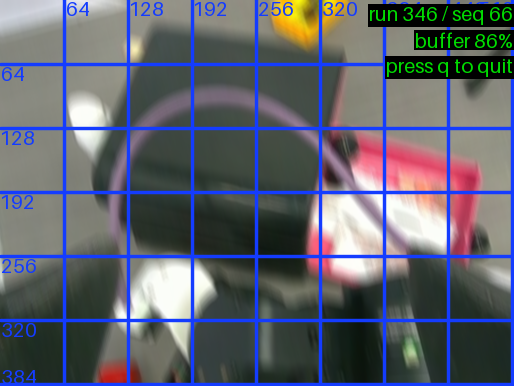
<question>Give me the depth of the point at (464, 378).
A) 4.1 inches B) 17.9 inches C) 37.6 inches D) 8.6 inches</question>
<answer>A</answer>
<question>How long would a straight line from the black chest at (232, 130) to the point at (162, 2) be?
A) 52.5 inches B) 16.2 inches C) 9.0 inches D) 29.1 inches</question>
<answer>B</answer>
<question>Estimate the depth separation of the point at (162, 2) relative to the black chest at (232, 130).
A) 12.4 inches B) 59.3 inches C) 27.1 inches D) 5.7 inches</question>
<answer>A</answer>
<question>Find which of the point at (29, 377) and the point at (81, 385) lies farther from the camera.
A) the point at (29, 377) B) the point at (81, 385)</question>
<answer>B</answer>
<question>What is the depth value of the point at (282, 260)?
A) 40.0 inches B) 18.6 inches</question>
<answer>B</answer>
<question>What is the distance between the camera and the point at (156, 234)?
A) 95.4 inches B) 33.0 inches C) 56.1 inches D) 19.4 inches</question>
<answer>D</answer>
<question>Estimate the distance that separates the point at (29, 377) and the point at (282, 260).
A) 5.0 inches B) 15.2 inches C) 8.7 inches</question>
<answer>B</answer>
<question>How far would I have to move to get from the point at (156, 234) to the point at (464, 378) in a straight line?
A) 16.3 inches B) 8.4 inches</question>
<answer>A</answer>
